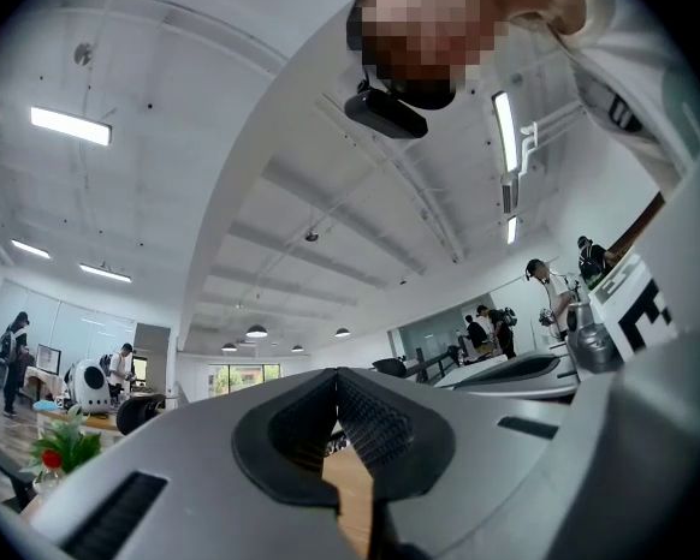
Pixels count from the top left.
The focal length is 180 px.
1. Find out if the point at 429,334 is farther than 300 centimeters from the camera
yes
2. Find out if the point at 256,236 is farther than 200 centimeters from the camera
yes
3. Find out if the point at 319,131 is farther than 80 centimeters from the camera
yes
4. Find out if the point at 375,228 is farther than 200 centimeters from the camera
yes
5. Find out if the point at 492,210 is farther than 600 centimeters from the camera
no
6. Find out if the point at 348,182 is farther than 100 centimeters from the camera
yes
